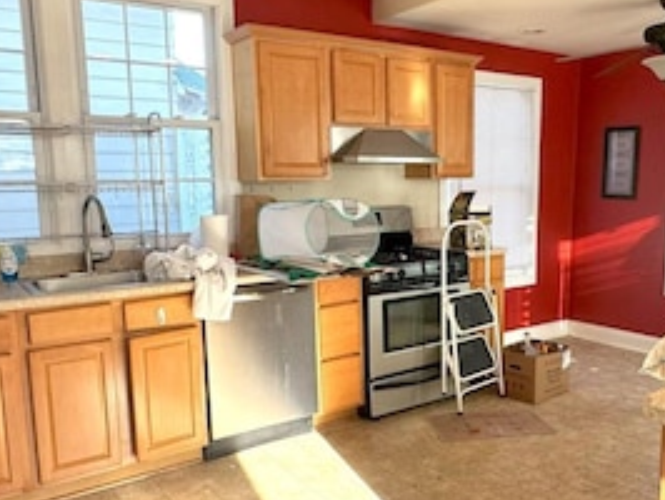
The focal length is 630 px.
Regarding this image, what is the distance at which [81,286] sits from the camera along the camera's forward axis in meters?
3.27

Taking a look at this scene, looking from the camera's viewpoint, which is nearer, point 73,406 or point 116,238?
point 73,406

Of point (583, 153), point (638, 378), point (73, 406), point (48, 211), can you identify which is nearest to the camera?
point (73, 406)

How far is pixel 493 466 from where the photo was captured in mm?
2988

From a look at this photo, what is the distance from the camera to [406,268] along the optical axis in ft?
12.3

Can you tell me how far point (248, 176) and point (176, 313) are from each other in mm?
1043

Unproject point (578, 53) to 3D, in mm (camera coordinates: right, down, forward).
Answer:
(2063, -1606, 5048)

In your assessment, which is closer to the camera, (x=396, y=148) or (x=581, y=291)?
(x=396, y=148)

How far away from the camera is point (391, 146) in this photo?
391cm

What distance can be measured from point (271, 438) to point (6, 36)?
2.40 meters

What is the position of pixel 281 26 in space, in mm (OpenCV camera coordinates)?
(-269, -1334, 3899)

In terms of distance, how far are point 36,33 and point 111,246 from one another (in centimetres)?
109

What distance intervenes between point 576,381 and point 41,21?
3798mm

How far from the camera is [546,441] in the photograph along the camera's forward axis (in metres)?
3.22

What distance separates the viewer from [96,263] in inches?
136

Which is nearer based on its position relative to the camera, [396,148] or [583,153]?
[396,148]

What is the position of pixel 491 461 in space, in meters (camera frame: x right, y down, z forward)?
(0.81, 1.06, 3.04)

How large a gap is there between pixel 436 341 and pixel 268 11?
2235mm

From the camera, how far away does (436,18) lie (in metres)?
4.06

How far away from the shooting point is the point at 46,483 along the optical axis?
2.84 meters

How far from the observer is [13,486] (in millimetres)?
2763

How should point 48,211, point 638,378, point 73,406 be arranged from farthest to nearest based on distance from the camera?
point 638,378
point 48,211
point 73,406

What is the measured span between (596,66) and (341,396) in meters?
3.59
